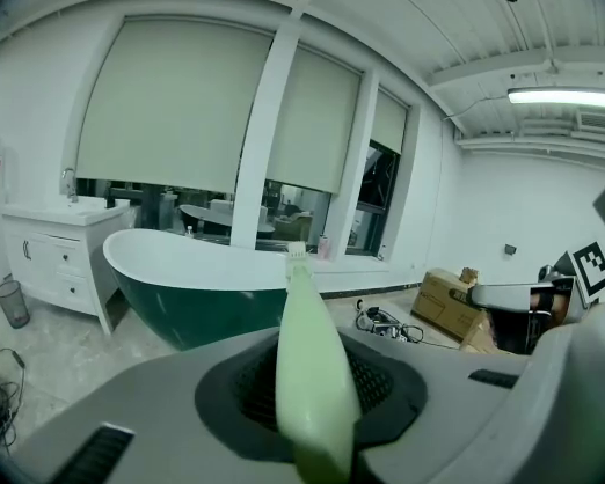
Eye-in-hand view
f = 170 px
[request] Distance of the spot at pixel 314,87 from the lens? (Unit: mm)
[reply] Maybe 1299 millimetres.
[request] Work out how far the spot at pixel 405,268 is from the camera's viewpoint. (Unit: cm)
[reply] Around 225.9 centimetres.
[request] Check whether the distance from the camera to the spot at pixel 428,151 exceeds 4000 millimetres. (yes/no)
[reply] No
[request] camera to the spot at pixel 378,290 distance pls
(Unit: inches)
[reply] Around 84.2 inches.
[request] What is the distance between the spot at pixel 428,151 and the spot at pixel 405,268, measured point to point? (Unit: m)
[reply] I'd say 1.646 metres.
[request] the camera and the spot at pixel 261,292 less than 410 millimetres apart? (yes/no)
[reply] No
